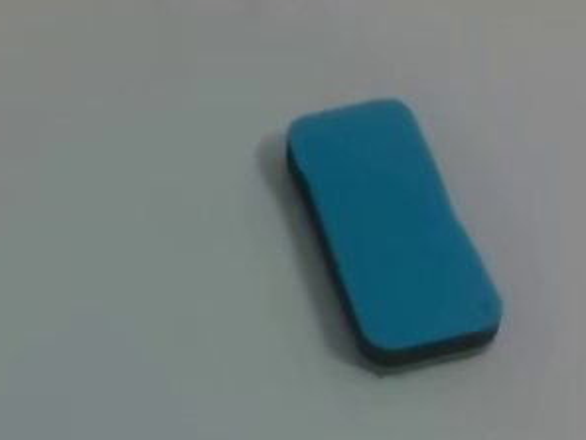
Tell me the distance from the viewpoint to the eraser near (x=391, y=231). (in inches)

I'd estimate 16.7 in.

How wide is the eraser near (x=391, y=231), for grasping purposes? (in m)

I'd say 0.050 m.

